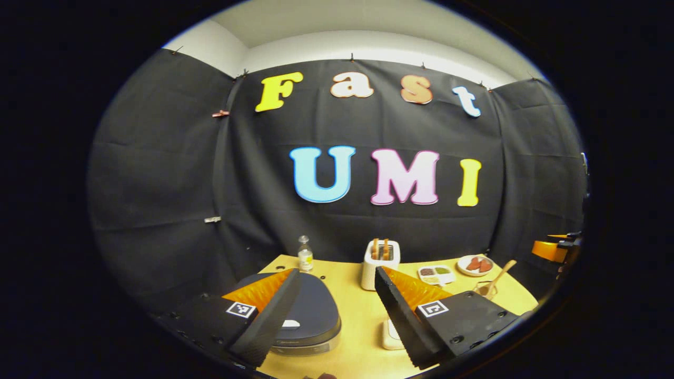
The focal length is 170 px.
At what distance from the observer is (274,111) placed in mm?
837

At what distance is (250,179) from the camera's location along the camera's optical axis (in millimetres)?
854

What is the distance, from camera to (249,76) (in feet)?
2.743

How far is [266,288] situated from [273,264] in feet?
2.444

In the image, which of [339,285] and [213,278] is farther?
[213,278]

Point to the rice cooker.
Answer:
(308, 316)

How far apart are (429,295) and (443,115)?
3.289 feet

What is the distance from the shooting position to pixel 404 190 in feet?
2.594

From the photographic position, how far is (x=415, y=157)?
2.523 feet

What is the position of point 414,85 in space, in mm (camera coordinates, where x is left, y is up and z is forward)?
(-445, 699, 698)

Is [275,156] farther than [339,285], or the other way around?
[275,156]

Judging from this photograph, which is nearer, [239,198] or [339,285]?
[339,285]

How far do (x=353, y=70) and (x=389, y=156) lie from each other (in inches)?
25.97

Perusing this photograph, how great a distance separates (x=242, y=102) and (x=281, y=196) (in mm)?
793

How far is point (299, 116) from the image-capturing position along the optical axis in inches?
32.41

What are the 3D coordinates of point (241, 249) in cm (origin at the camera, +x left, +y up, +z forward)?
(58.7, -39.8, 86.8)

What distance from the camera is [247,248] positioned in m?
0.874

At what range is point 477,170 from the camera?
2.333 feet
